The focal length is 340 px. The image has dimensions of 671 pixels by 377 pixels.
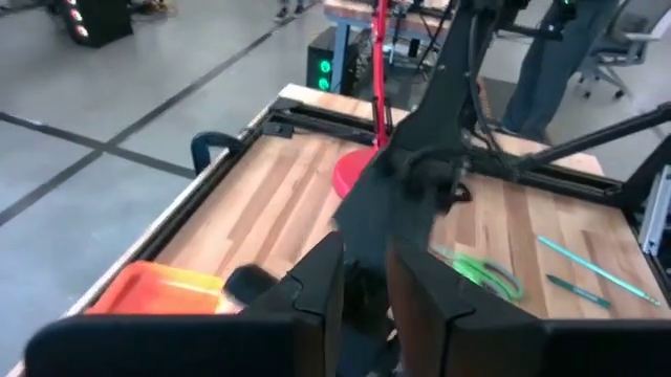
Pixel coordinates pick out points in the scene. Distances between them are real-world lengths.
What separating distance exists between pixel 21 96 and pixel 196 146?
2.43 meters

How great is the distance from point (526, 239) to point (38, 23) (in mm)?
4253

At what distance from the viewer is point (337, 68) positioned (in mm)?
1796

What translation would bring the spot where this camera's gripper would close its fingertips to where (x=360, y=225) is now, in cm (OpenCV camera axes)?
(0.5, 0.3, 11.7)

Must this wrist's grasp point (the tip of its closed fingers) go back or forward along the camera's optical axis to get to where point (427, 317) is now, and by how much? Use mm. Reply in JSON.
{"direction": "back", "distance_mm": 34}

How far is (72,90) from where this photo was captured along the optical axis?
2.32 meters

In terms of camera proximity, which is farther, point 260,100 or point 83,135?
point 260,100

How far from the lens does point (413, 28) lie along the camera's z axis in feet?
5.12

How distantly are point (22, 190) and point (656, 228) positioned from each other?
2.31m

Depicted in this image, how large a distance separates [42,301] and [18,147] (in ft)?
3.61

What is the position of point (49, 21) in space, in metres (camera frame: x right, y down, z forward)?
(-2.685, -1.591, 3.133)

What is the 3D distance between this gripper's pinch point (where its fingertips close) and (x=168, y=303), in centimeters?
40.6

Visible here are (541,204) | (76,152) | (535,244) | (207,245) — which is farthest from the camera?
(76,152)

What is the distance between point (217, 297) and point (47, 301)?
4.078ft

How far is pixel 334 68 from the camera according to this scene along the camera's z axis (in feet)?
5.88

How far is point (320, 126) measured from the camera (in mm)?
744

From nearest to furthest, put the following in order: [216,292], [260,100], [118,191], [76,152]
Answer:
[216,292] < [118,191] < [76,152] < [260,100]

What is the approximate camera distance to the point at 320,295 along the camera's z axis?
0.07 metres

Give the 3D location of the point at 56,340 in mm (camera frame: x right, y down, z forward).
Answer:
(-29, 15, 34)

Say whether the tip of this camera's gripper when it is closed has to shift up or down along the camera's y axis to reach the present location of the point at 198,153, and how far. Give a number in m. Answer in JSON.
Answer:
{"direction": "up", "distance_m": 0.092}

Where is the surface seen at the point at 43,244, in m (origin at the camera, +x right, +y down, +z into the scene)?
(-1.232, 0.221, 1.404)

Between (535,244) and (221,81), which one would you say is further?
(221,81)

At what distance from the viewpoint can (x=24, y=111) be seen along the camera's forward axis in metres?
2.07

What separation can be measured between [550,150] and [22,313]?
5.572 feet

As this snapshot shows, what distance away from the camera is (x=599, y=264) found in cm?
55.7

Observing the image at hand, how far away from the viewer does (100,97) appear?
7.521 ft
